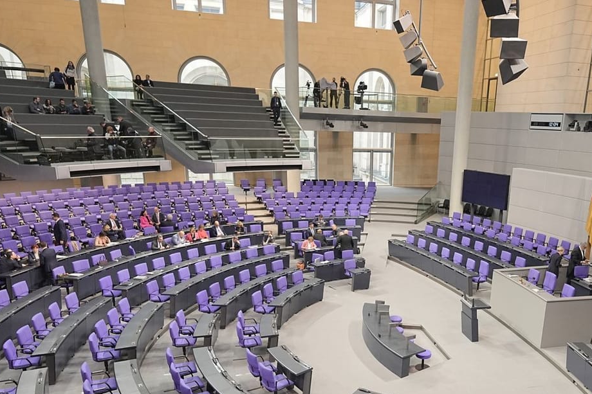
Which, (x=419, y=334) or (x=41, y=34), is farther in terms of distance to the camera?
(x=41, y=34)

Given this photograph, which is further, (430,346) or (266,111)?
(266,111)

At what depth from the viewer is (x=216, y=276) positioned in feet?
46.9

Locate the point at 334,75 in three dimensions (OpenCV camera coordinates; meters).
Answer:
(2.50, -6.74, 30.95)

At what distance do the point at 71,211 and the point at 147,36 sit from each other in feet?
40.7

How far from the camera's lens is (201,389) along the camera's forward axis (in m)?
8.88

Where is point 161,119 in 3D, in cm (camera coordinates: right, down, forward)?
(-535, -308, 2407)

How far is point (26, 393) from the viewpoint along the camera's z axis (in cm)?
805

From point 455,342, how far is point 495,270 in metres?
2.61

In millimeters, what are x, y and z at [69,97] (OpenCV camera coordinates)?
(-8918, -3846, 24340)

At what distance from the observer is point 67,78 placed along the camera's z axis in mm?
24691

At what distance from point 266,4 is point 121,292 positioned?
20.9m

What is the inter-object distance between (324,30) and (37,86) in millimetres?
14218

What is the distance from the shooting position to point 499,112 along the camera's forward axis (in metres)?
23.6

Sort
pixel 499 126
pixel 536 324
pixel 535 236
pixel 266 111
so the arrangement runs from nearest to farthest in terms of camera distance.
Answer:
pixel 536 324 < pixel 535 236 < pixel 499 126 < pixel 266 111

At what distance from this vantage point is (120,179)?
91.5 ft

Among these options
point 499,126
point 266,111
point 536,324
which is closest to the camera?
point 536,324

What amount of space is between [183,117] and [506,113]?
13978 millimetres

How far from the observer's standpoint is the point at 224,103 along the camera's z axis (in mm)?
27293

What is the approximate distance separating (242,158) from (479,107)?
1225 cm

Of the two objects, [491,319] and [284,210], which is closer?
[491,319]

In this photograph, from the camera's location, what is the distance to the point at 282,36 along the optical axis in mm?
30541

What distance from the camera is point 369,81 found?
31.5 m
